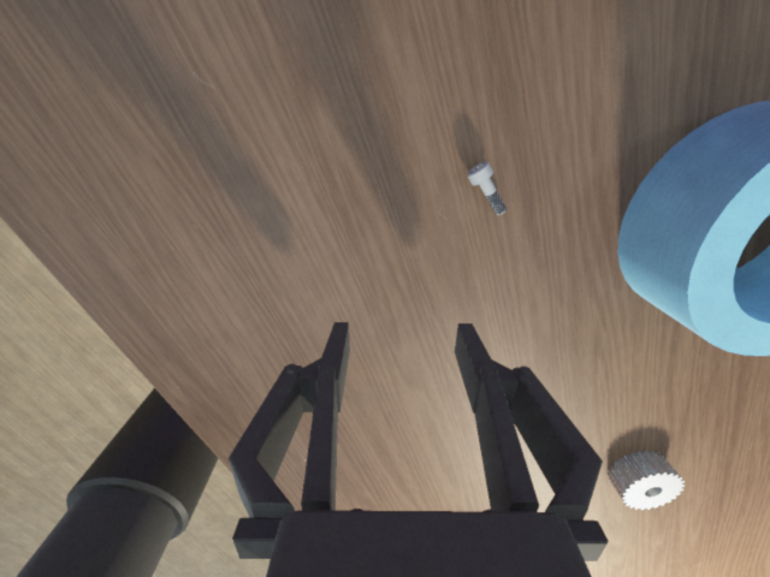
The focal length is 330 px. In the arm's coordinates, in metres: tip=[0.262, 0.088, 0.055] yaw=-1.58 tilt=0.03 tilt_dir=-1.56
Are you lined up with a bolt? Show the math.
Bolt: pixel (486, 185)
Where the gripper would land: (399, 312)
Gap right in the picture ≈ 0.039 m
Gap up in the picture ≈ 0.077 m
Picture right, in the arm's axes = (cos(yaw), sin(yaw)) = (cos(-1.58), sin(-1.58)) = (-0.009, -1.000)
Picture up, in the arm's axes = (-sin(yaw), cos(yaw)) = (1.000, -0.009)
Move = gap right × picture right + gap up × picture up = 0.039 × (-0.009, -1.000) + 0.077 × (1.000, -0.009) = (0.077, -0.040) m
Target = tip + move = (0.262, 0.088) + (0.077, -0.040) = (0.339, 0.048) m
Distance to move = √(0.077² + (-0.040)²) = 0.087 m
Lined up (within 0.02 m)? 0.087 ≥ 0.02, so no
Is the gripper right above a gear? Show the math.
Gear: pixel (643, 476)
Where the gripper would land: (399, 312)
Gap right in the picture ≈ 0.190 m
Gap up in the picture ≈ -0.137 m
Picture right, in the arm's axes = (cos(yaw), sin(yaw)) = (cos(-1.58), sin(-1.58)) = (-0.009, -1.000)
Picture up, in the arm's axes = (-sin(yaw), cos(yaw)) = (1.000, -0.009)
Move = gap right × picture right + gap up × picture up = 0.190 × (-0.009, -1.000) + (-0.137) × (1.000, -0.009) = (-0.139, -0.189) m
Target = tip + move = (0.262, 0.088) + (-0.139, -0.189) = (0.123, -0.101) m
Distance to move = √((-0.139)² + (-0.189)²) = 0.235 m
Lined up (within 0.02 m)? 0.235 ≥ 0.02, so no
